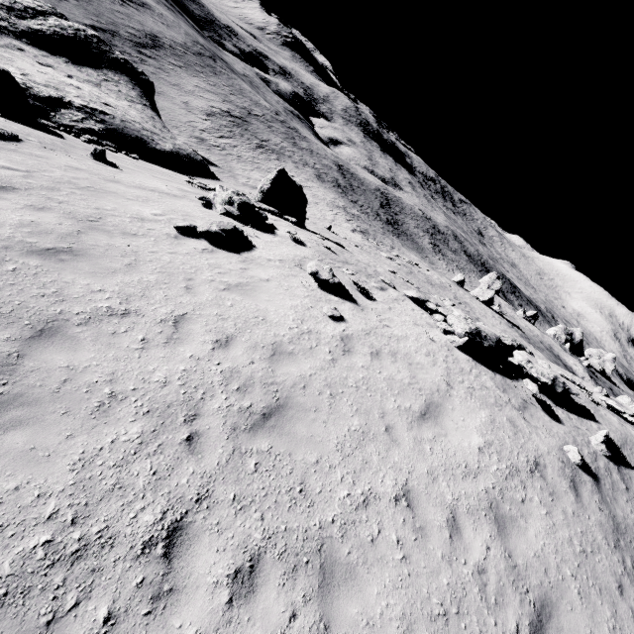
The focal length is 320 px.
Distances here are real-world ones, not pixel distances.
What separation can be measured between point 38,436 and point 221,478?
8.27 ft

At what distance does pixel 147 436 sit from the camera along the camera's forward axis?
16.0 feet

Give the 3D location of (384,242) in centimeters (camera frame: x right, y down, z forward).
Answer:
(1021, -1125, 4769)

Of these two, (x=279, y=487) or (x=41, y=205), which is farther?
(x=41, y=205)

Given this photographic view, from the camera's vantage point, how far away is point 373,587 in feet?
15.5

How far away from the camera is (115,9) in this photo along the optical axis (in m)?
56.4

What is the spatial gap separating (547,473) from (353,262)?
10722 millimetres

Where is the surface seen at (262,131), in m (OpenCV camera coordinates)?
(-10.37, -35.05, 59.81)

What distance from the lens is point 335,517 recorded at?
5.22 metres

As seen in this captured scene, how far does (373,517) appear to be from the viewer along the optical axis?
5.51 m

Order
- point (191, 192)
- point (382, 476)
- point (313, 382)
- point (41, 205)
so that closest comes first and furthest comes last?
1. point (382, 476)
2. point (313, 382)
3. point (41, 205)
4. point (191, 192)

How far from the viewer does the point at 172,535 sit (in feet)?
13.6

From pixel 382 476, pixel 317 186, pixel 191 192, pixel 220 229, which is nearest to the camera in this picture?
pixel 382 476

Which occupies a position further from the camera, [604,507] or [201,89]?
[201,89]

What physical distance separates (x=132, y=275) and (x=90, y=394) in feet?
11.3

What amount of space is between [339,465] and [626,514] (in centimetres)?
835

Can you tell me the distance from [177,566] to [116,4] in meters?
88.6

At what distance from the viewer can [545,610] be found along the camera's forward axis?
566cm

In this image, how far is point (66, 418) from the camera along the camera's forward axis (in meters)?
4.58

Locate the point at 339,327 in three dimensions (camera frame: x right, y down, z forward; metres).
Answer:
(0.64, 0.30, 9.10)

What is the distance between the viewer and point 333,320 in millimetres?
9289

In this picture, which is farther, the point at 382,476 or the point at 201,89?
the point at 201,89

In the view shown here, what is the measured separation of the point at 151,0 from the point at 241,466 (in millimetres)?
116554
